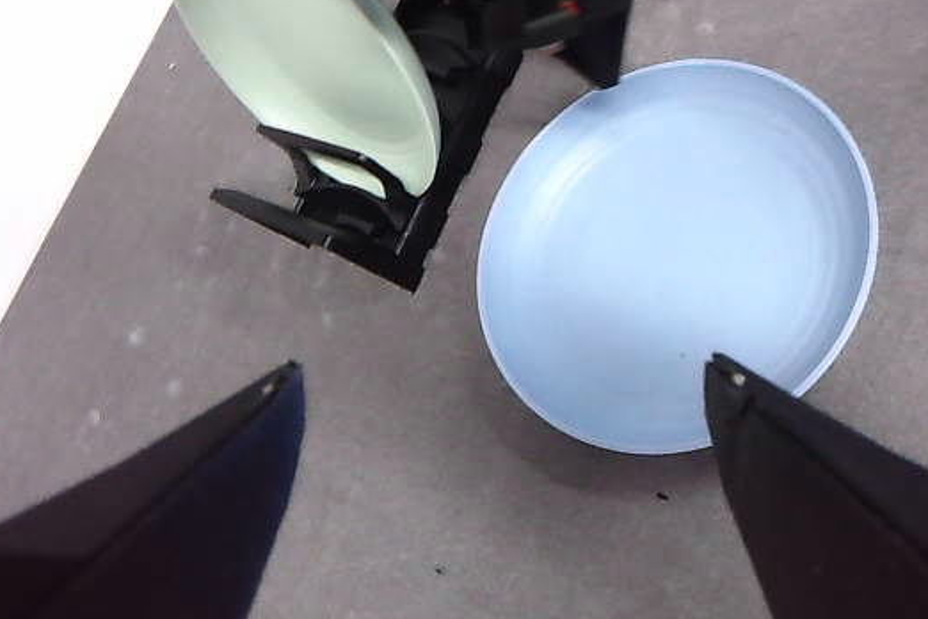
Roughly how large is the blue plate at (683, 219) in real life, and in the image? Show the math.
Actual span ≈ 19.7 cm
Edges: (494, 355), (859, 152)
Span in the image = √((859 − 494)² + (355 − 152)²) = 418 px
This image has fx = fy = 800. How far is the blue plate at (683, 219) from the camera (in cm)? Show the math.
Distance = focal length × actual span / span in the image = 800 × 19.7 / 418 = 37.7 cm
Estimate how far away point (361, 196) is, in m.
0.496
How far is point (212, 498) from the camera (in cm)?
9.7
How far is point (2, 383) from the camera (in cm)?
67.1
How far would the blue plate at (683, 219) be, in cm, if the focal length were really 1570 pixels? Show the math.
Distance = focal length × actual span / span in the image = 1570 × 19.7 / 418 = 74.0 cm
